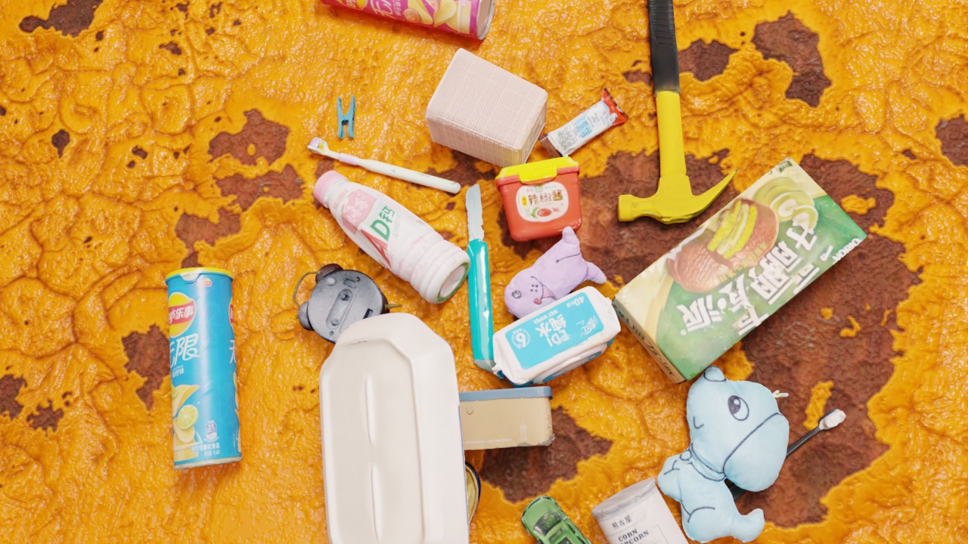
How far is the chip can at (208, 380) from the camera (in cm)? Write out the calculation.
Opposite edges: (197, 267), (208, 464)
True size across the line of sight ≈ 21.5 cm
Size in pixels = √((208 − 197)² + (464 − 267)²) = 197 px
Focal length ≈ 690 px
Depth = focal length × true size ÷ size in pixels = 690 × 21.5 ÷ 197 = 75.3 cm
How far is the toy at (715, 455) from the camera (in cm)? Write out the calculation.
Opposite edges: (754, 382), (696, 541)
True size across the line of sight ≈ 16.8 cm
Size in pixels = √((754 − 696)² + (541 − 382)²) = 169 px
Depth = focal length × true size ÷ size in pixels = 690 × 16.8 ÷ 169 = 68.6 cm
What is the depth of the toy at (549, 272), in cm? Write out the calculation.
Opposite edges: (507, 308), (582, 255)
True size across the line of sight ≈ 9.9 cm
Size in pixels = √((582 − 507)² + (308 − 255)²) = 92 px
Depth = focal length × true size ÷ size in pixels = 690 × 9.9 ÷ 92 = 74.2 cm
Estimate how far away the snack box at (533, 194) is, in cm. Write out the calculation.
Opposite edges: (496, 185), (579, 169)
True size across the line of sight ≈ 9.2 cm
Size in pixels = √((579 − 496)² + (185 − 169)²) = 85 px
Depth = focal length × true size ÷ size in pixels = 690 × 9.2 ÷ 85 = 74.7 cm
